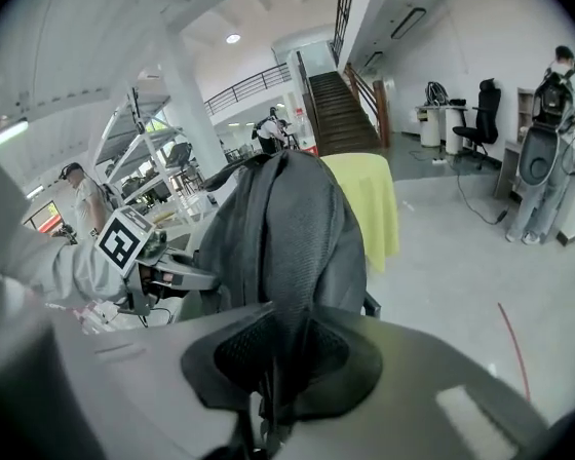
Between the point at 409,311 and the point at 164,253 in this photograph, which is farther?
the point at 409,311

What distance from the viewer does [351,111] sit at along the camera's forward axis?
3265mm

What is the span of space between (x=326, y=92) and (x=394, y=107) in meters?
2.260

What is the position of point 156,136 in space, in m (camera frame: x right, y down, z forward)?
(-1.393, -0.988, 1.186)

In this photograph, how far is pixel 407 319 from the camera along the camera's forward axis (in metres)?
0.609

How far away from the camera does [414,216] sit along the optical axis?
3.878 feet

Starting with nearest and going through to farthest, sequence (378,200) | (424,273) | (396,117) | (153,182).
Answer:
(378,200), (424,273), (153,182), (396,117)

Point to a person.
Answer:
[558,175]

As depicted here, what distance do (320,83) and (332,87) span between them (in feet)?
2.019

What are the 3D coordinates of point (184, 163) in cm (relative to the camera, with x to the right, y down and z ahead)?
(-108.6, -69.0, 137.0)

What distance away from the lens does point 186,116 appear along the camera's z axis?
121.7 centimetres

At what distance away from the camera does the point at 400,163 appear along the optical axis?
1.782 m

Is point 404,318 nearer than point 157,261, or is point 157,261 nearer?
point 157,261

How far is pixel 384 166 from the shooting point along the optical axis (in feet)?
1.979

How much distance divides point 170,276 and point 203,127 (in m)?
1.788

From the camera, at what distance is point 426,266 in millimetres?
787

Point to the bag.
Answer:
(286, 230)

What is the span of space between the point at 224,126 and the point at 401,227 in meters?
8.266

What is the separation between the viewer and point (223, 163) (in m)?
1.645
